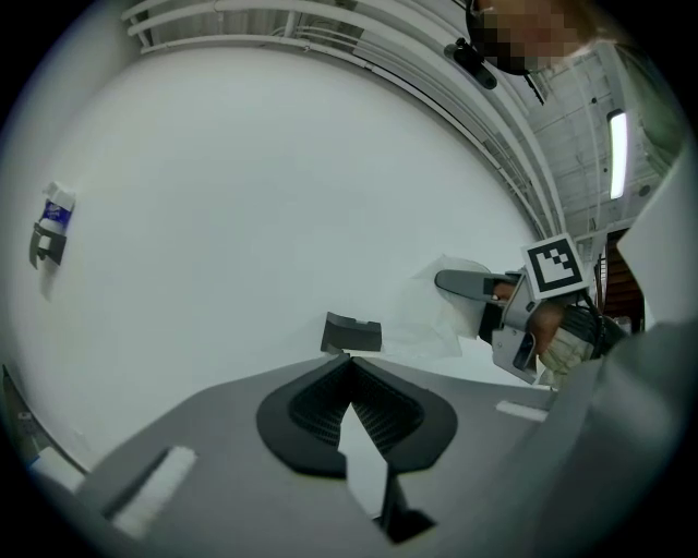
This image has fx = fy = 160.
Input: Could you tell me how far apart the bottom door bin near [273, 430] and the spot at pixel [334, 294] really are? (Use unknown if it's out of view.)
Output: unknown
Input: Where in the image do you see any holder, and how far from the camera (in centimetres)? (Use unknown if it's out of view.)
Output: [352, 334], 38.6 cm
